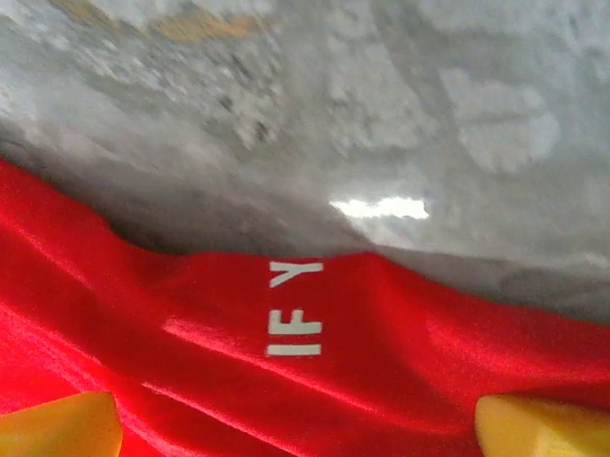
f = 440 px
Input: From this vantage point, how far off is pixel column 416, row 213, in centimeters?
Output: 7.0 cm from the camera.
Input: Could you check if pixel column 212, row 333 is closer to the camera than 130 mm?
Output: yes
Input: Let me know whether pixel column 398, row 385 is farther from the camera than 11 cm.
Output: no
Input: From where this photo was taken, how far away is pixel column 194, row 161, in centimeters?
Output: Approximately 7.6 cm.
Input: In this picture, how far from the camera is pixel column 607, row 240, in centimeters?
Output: Roughly 6.3 cm from the viewpoint.
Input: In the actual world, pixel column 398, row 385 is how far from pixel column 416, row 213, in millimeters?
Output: I get 37 mm.
